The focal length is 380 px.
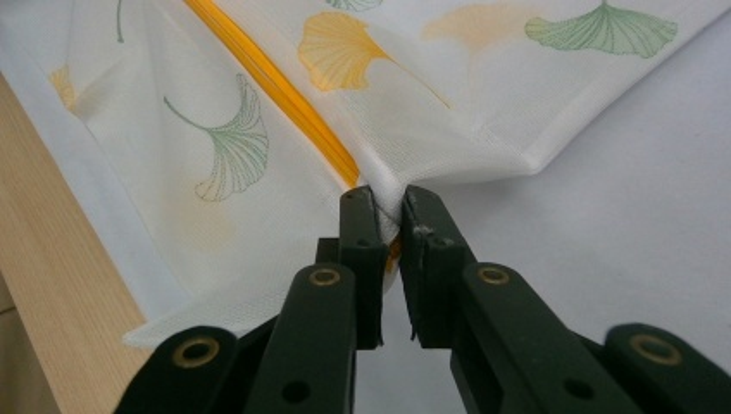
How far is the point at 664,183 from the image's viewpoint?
0.453ft

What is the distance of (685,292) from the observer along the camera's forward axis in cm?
12.5

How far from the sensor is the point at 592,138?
0.150 metres

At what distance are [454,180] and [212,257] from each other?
0.115m

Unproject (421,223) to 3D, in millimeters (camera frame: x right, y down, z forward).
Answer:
(13, 4, 86)

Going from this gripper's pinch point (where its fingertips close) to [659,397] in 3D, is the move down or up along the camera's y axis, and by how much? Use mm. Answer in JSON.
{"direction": "down", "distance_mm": 19}

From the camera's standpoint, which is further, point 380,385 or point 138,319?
point 138,319

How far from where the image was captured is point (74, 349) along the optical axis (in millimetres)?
193

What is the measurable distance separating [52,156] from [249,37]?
6.75 inches

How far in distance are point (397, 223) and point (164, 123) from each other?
16.0 cm

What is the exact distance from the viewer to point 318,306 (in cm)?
6.4

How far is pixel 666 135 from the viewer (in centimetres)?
14.4

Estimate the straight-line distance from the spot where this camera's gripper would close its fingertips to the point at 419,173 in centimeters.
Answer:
2.1

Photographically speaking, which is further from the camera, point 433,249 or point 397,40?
point 397,40

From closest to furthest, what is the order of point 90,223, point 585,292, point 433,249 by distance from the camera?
point 433,249
point 585,292
point 90,223

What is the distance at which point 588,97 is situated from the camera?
15.5cm

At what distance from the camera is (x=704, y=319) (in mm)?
122

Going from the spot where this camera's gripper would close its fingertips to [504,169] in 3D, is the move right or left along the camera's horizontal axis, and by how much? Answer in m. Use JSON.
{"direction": "right", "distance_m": 0.044}

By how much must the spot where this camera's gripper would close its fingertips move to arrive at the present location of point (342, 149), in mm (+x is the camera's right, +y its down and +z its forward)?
(-17, -28, 25)

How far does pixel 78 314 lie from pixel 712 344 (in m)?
0.276

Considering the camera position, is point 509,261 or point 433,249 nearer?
point 433,249

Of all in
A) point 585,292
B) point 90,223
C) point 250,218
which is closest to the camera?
point 585,292

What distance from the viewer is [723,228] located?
129mm

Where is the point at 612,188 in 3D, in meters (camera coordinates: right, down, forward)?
(0.095, -0.007, 0.142)

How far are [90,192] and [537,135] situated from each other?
226 mm

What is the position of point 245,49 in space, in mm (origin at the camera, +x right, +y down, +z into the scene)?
(-51, -68, 161)

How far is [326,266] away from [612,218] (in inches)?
4.67
